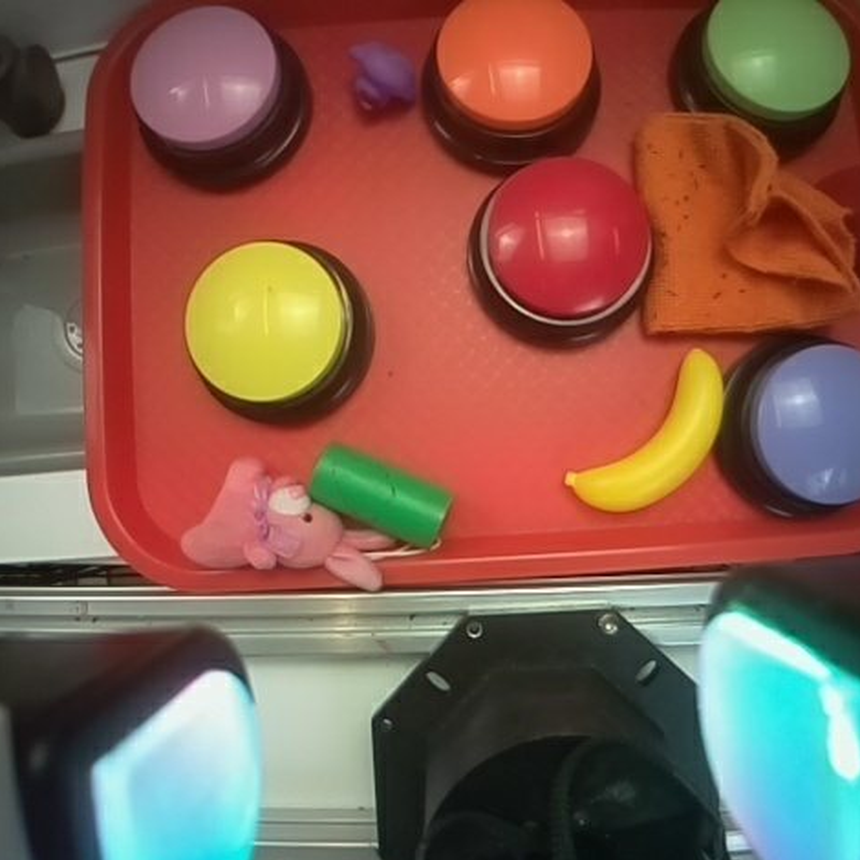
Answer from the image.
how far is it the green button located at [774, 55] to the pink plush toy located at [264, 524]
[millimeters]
approx. 312 millimeters

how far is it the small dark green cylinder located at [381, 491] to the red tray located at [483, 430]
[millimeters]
approx. 57 millimeters

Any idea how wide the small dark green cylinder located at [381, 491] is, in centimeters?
approx. 2.9 centimeters

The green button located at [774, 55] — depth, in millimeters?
approx. 262 millimeters

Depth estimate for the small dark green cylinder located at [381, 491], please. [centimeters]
approx. 25.5 centimeters

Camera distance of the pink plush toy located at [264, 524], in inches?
approx. 10.2 inches

